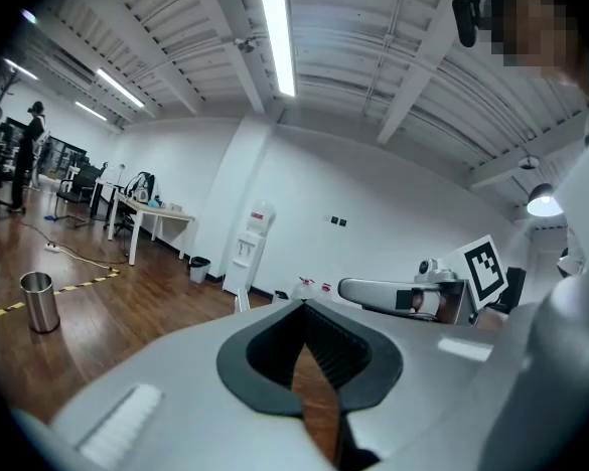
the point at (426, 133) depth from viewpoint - 5.0 feet
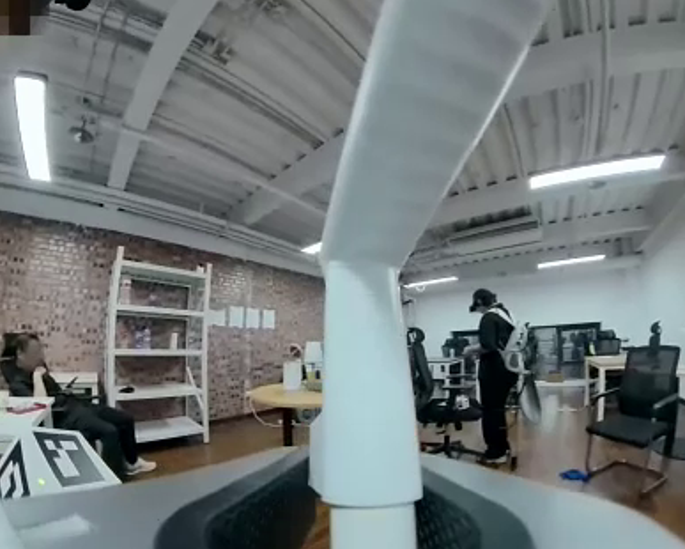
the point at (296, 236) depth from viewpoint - 15.7 feet
